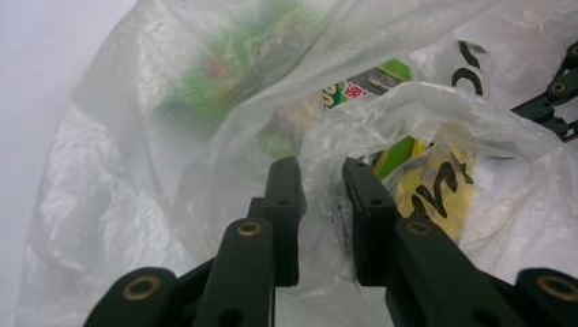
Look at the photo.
The spot at pixel 93,22 appears at a camera distance of 191 mm.
Weighing the spot at pixel 56,67 against the spot at pixel 15,224 for camera distance, the nearer is the spot at pixel 15,224.
Relative to the camera, the spot at pixel 100,25 sits at a depth of 191 mm.
distance from the spot at pixel 100,25 to the spot at pixel 12,138 is roughly 87 mm
From the viewpoint of this photo, the spot at pixel 57,76 is 174 mm away.
The depth of the spot at pixel 27,117 is 163 mm.
